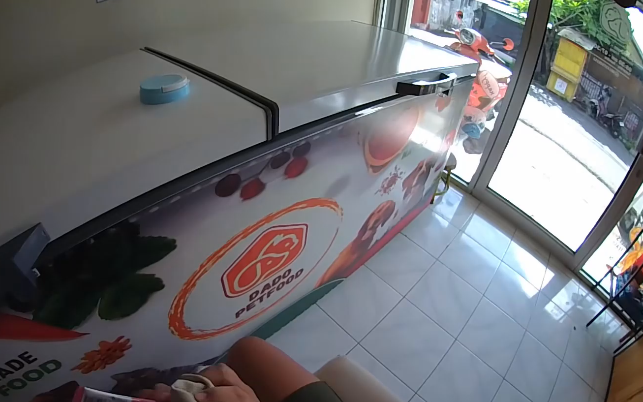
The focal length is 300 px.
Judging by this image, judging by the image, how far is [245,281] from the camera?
2.112ft

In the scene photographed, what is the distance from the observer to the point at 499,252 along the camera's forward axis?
1.482m

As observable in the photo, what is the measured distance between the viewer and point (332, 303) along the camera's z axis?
3.631 ft

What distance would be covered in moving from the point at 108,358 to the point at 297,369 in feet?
1.276

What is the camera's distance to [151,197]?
35.4 centimetres

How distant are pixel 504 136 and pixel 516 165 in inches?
47.78

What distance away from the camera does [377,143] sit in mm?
746

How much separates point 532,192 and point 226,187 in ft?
8.012

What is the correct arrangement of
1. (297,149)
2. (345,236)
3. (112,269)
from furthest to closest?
1. (345,236)
2. (297,149)
3. (112,269)

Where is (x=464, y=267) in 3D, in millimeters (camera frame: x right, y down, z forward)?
(724, 324, 1368)

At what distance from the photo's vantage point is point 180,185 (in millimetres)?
381

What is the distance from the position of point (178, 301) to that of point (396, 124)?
67.3 cm

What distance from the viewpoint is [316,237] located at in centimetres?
77.1

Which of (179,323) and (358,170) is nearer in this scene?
(179,323)

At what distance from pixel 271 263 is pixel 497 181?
1.913 meters

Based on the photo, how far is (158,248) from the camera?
41.2cm

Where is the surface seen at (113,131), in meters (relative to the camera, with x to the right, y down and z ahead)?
(-0.285, -0.099, 0.339)

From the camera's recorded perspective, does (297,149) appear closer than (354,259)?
Yes

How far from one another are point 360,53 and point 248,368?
75.10 inches

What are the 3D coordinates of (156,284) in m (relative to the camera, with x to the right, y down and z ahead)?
(-0.278, 0.142, 0.444)

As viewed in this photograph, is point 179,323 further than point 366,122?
No

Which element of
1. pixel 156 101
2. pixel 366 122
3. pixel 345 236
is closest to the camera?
pixel 156 101

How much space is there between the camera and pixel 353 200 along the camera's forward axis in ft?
2.687
